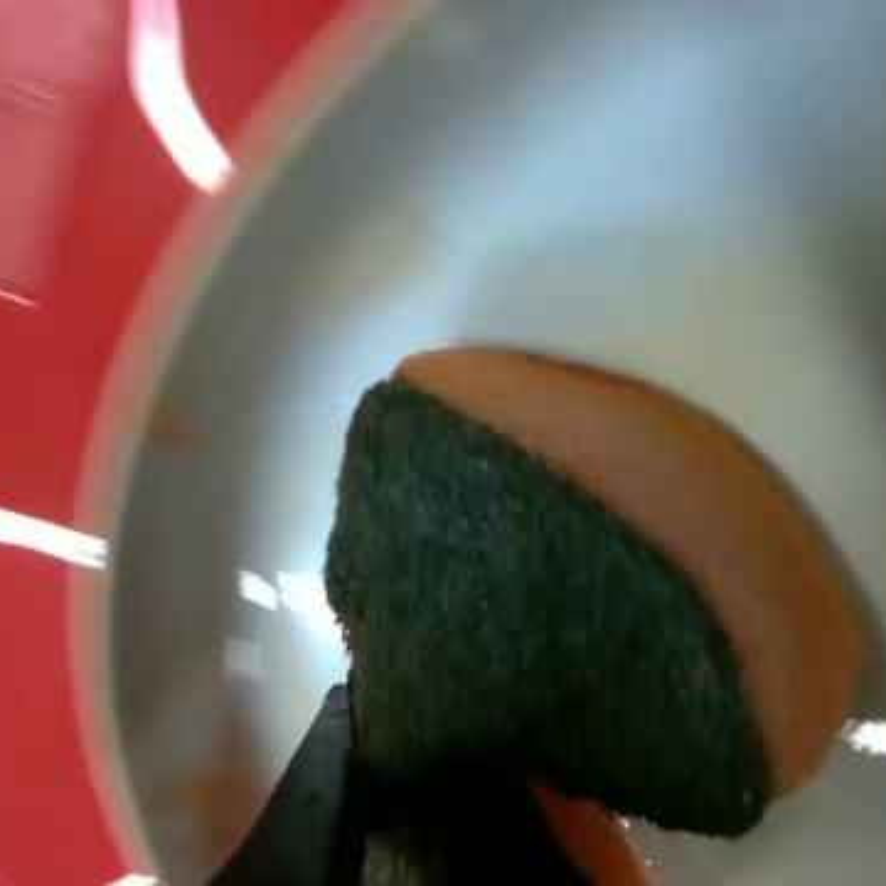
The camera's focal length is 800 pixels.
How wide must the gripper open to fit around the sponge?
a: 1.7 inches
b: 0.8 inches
a: 1.7 inches
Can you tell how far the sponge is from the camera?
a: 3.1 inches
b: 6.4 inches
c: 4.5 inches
a: 3.1 inches
